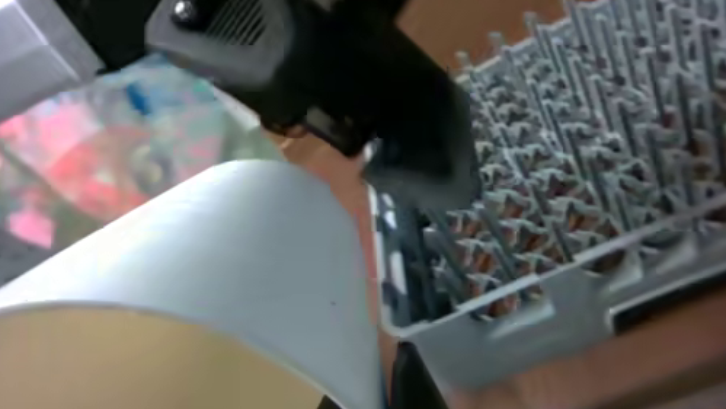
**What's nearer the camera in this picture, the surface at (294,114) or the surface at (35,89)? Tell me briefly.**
The surface at (294,114), I think.

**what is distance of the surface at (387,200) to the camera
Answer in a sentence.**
I'd say 56.1 cm.

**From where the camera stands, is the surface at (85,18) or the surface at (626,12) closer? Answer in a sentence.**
The nearer one is the surface at (85,18).

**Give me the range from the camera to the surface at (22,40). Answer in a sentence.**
That's 24.0 cm.

